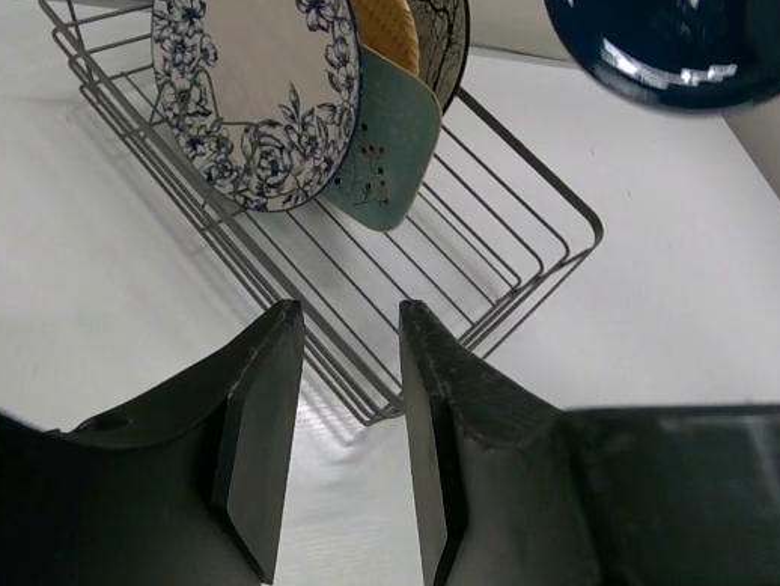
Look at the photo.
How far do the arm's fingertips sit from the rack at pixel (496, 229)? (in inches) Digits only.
17.6
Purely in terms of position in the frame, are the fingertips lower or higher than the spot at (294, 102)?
lower
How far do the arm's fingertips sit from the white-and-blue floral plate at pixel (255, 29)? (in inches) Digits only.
13.1
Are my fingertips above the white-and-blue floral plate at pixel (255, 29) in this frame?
no
